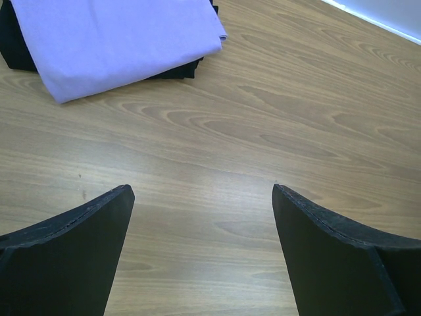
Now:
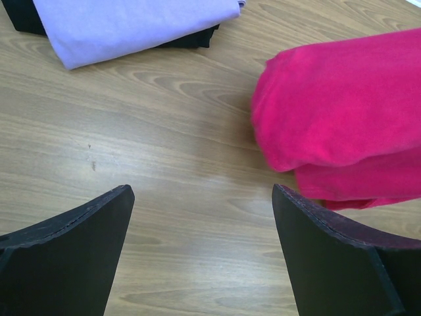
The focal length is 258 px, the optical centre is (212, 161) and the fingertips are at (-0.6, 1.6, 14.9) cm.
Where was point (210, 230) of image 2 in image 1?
[199, 254]
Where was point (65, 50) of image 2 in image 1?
[56, 86]
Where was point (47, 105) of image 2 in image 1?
[39, 137]
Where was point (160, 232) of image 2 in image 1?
[150, 258]
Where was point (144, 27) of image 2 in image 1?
[131, 63]
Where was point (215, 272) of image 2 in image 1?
[205, 296]
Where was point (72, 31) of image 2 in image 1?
[62, 69]
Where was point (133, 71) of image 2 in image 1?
[122, 102]
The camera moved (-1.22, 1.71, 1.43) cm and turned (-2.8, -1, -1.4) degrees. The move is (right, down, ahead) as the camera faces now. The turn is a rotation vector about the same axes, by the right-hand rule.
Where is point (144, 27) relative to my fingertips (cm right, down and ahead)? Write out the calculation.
In image 1: (131, 63)
Lens distortion: small
Without the rotation = (131, 63) rotated by (2.8, 1, 1.4) degrees = (137, 47)
Parallax in y = 47 - 27 = 20 px
Pixels from centre = 47 - 161 = -114 px
Depth = (focal length * move down - pixels from centre * move ahead) / parallax = (258 * 1.71 - (-114) * 1.43) / 20 = (441.18 - (-163.02)) / 20 = 604.2 / 20 = 30.2 cm
Right of the camera = (x - centre x) * depth / focal length = (144 - 212) * 30.2 / 258 = -8.0 cm
Down from the camera = (y - centre y) * depth / focal length = (27 - 161) * 30.2 / 258 = -15.7 cm
Offset = (right, down, depth) - fingertips = (-8.0, -15.7, 30.2) - (-0.6, 1.6, 14.9) = (-7.4, -17.3, 15.3) cm
Is that point where the fingertips would close? no
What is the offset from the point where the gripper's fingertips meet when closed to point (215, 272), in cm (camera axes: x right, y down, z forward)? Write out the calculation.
In image 1: (205, 296)
Lens distortion: small
Without the rotation = (205, 296) rotated by (2.8, 1, 1.4) degrees = (207, 280)
Parallax in x = 207 - 215 = -8 px, too small to triangulate
Depth by eye: about 35.2 cm
Right of the camera = (x - centre x) * depth / focal length = (215 - 212) * 35.2 / 258 = 0.4 cm
Down from the camera = (y - centre y) * depth / focal length = (272 - 161) * 35.2 / 258 = 15.1 cm
Offset = (right, down, depth) - fingertips = (0.4, 15.1, 35.2) - (-0.6, 1.6, 14.9) = (1.0, 13.5, 20.3) cm
Is that point where the fingertips would close? no
